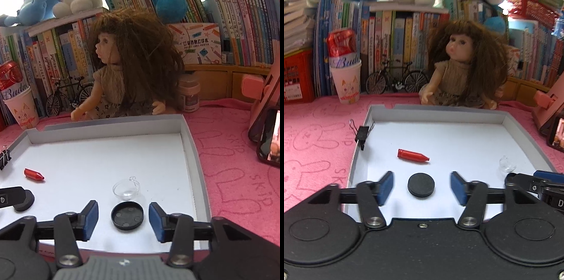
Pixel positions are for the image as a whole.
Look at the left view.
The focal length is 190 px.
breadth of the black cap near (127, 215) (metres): 0.034
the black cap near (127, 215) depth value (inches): 7.6
